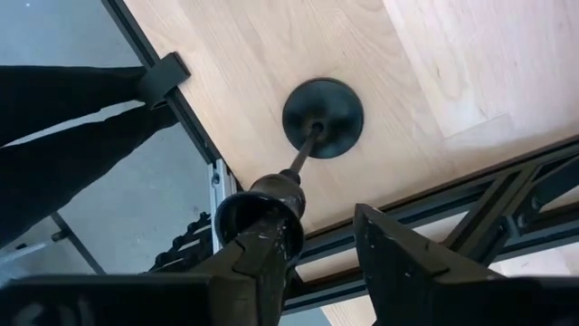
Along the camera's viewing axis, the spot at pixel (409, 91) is 22.9 cm out.
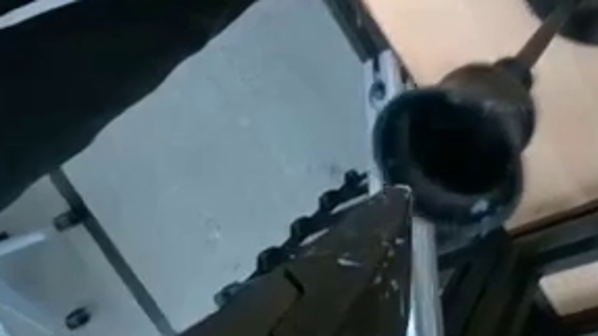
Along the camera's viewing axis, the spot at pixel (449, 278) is 30.8 cm out.
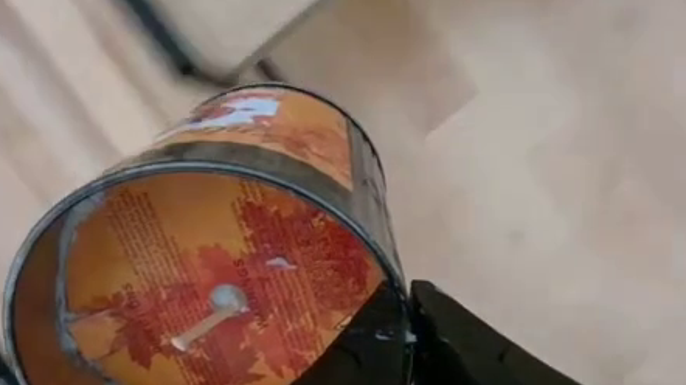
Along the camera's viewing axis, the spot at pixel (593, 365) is 33.7 cm out.
